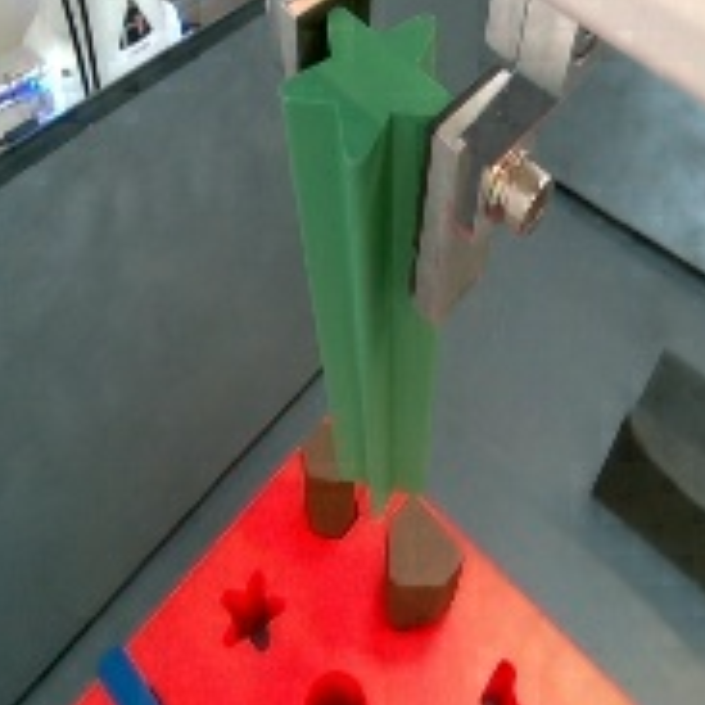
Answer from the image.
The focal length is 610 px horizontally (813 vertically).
Which object has the greater depth, point (483, 36) or point (40, 537)?
Answer:
point (483, 36)
Which one's nearer, point (148, 44) or point (44, 279)?
Answer:
point (44, 279)
need distance point (40, 537) to point (483, 36)
(Unit: cm)
Answer:
approximately 52.5 centimeters
Quick one: depth of point (610, 240)? (Unit: cm)
Answer:
approximately 59.4 centimeters
nearer the camera? point (367, 676) or point (364, 136)
Answer:
point (364, 136)
